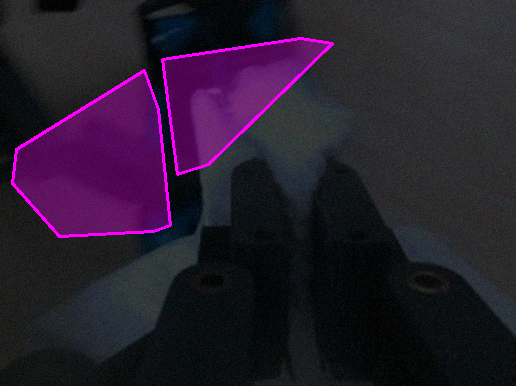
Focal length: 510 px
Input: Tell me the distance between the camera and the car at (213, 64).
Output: about 19.6 cm
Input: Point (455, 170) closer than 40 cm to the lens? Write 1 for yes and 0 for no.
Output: 1
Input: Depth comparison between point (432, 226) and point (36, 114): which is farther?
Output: point (432, 226)
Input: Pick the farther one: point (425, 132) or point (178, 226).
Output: point (425, 132)
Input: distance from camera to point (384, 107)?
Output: about 20.6 cm
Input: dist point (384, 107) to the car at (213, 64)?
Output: about 7.1 cm
